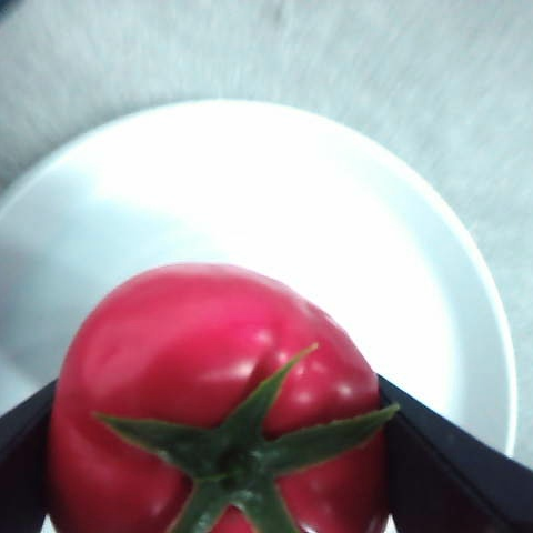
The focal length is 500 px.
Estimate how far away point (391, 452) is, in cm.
10.2
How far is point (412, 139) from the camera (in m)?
0.200
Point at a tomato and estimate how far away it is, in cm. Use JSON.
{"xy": [178, 349], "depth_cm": 8.6}
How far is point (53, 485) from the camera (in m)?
0.092
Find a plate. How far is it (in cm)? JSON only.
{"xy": [271, 189], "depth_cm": 18.4}
